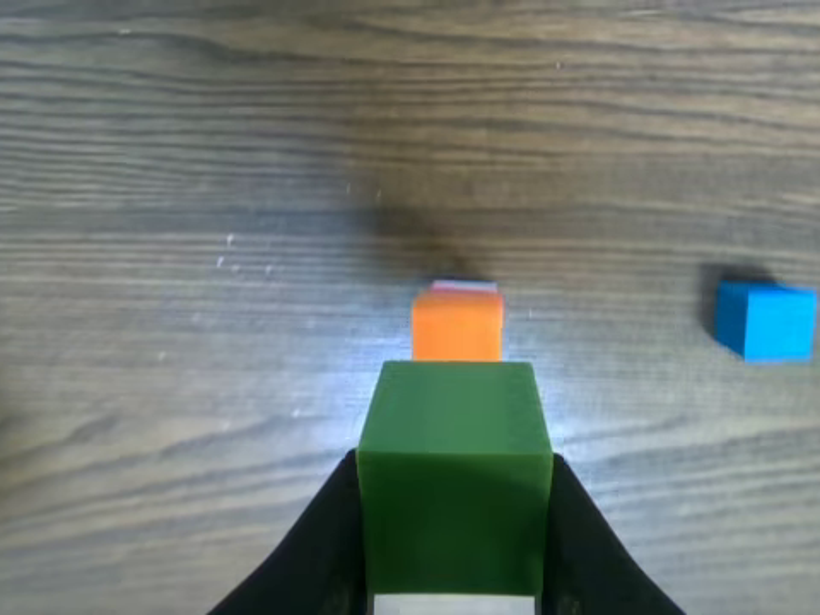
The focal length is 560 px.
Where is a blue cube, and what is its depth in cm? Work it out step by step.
Position in the image: (762, 320)
Edges: (766, 284), (766, 361)
Size in the image = 361 − 284 = 77 px
Actual size ≈ 3.0 cm
Depth = focal length × actual size / size in the image = 560 × 3.0 / 77 = 21.8 cm
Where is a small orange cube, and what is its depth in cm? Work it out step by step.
Position in the image: (455, 322)
Edges: (412, 321), (503, 321)
Size in the image = 503 − 412 = 91 px
Actual size ≈ 2.9 cm
Depth = focal length × actual size / size in the image = 560 × 2.9 / 91 = 17.8 cm
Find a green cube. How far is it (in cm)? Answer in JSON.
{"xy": [455, 448], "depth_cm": 8.2}
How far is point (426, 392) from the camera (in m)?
0.095
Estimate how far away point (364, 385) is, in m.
0.246
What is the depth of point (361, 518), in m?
0.086
